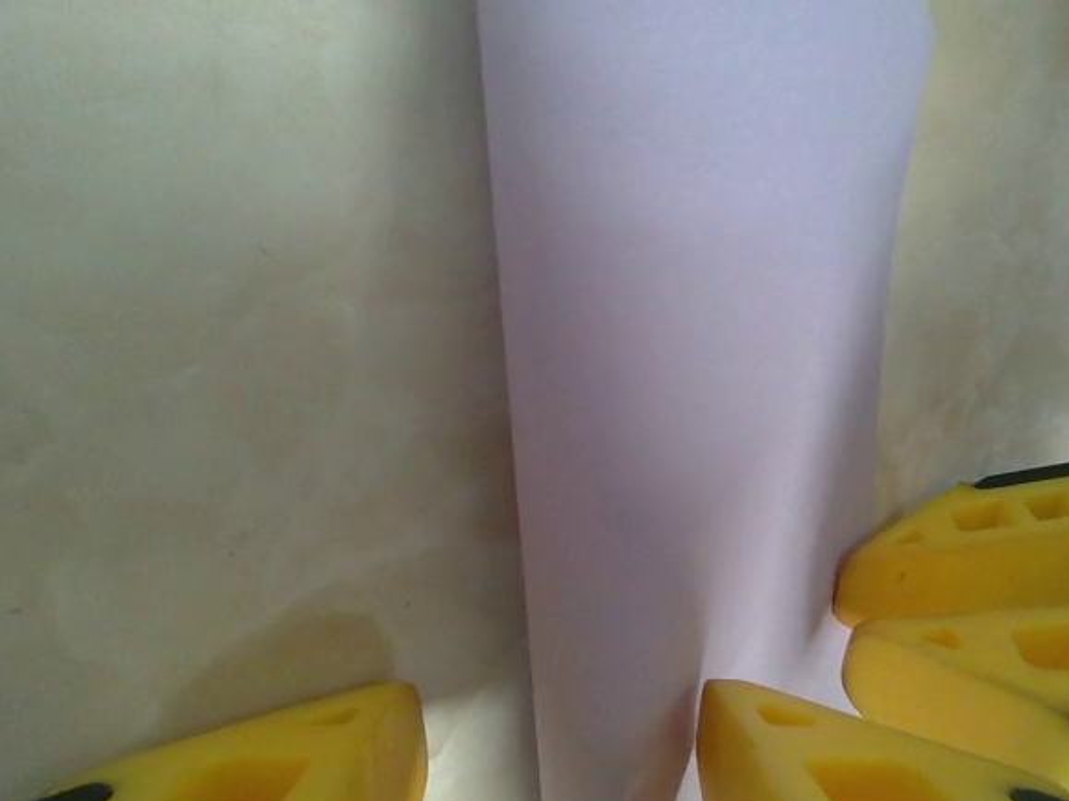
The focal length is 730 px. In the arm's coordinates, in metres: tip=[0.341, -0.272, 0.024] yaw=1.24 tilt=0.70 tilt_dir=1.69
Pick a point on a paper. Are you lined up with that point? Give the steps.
Paper: at (698, 157)
Spot straight below the gripper: (511, 683)
Offset right in the picture ≈ 0.028 m
Offset up in the picture ≈ 0.073 m
Picture right, in the arm's axes = (cos(yaw), sin(yaw)) = (cos(1.24), sin(1.24)) = (0.325, 0.946)
Picture up, in the arm's axes = (-sin(yaw), cos(yaw)) = (-0.946, 0.325)
Move = offset right * picture right + offset up * picture up = 0.028 * (0.325, 0.946) + 0.073 * (-0.946, 0.325) = (-0.060, 0.050) m
Goal = tip + move = (0.341, -0.272) + (-0.060, 0.050) = (0.281, -0.222) m
Distance to move = sqrt((-0.060)^2 + 0.050^2) = 0.078 m
Lined up (within 0.02 m)? 0.078 >= 0.02, so no
